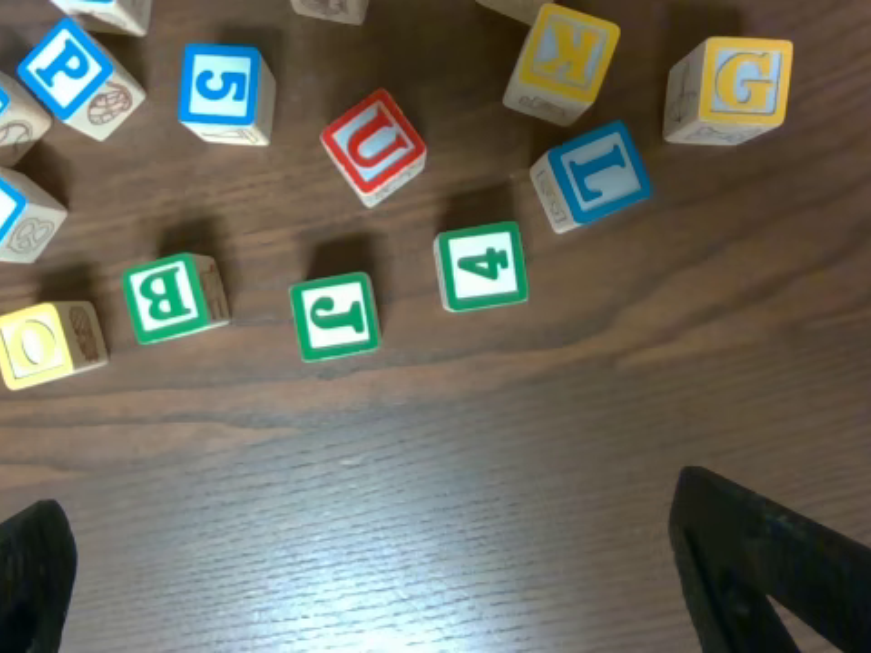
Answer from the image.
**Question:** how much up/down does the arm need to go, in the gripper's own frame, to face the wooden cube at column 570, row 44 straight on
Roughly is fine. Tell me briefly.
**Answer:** Estimate: 75 millimetres up.

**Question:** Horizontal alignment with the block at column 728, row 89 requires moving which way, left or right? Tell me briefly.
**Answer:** right

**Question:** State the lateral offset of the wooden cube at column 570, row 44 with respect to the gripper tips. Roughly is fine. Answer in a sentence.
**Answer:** My estimate is 78 millimetres to the right.

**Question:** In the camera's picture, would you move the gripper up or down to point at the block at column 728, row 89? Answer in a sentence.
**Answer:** Go up.

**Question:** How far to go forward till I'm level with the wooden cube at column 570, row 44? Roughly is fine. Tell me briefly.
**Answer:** The wooden cube at column 570, row 44: 165 millimetres.

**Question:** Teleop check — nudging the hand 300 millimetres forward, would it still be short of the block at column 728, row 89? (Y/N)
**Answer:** N

